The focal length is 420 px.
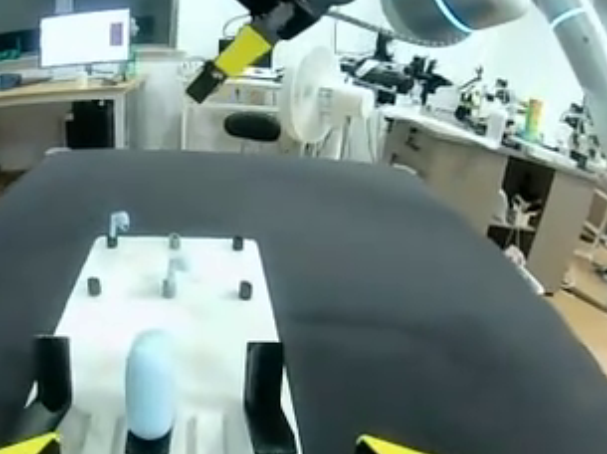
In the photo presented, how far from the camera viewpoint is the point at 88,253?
0.353 m

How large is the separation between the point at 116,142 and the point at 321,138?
3.999 feet

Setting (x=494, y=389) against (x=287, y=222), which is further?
(x=287, y=222)

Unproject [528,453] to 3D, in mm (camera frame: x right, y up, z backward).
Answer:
(159, -136, -219)

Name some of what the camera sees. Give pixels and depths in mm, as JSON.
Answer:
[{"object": "case", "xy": [150, 387], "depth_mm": 168}]

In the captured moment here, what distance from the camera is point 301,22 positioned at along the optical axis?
12.83 inches

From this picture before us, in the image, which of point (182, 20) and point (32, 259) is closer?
point (32, 259)

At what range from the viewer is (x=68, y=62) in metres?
1.994

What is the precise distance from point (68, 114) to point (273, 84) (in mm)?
1094

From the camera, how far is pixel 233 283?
33.9cm

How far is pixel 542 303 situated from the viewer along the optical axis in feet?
1.367

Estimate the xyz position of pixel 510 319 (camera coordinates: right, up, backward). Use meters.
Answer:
(0.208, -0.080, -0.370)

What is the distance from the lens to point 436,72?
6.141 feet

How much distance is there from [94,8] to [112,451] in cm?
288.8

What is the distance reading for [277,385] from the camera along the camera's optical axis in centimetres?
21.3

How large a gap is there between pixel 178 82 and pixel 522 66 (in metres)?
2.486

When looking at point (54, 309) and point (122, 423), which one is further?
point (54, 309)

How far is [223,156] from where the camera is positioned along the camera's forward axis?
0.715 meters
